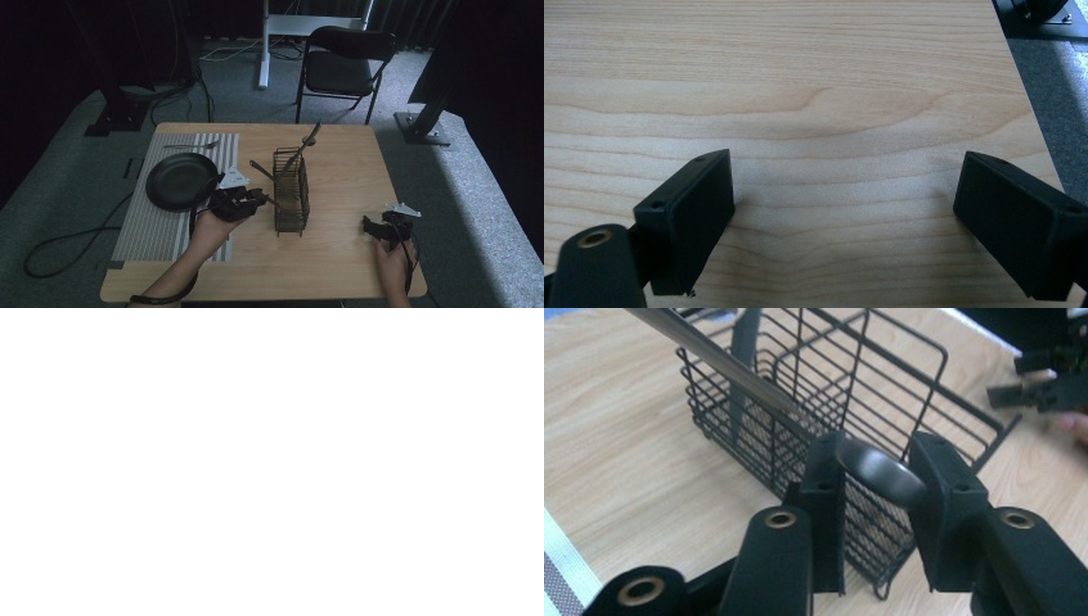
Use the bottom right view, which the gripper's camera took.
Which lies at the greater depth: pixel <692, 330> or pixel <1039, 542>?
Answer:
Pixel <692, 330> sits farther back.
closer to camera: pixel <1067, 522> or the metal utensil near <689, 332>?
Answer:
I'd say the metal utensil near <689, 332>.
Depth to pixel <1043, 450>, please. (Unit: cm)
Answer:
Pixel <1043, 450> sits about 35.8cm away.
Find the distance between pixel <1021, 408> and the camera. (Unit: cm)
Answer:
I'd estimate 39.4cm.
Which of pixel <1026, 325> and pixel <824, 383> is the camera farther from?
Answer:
Probably pixel <1026, 325>.
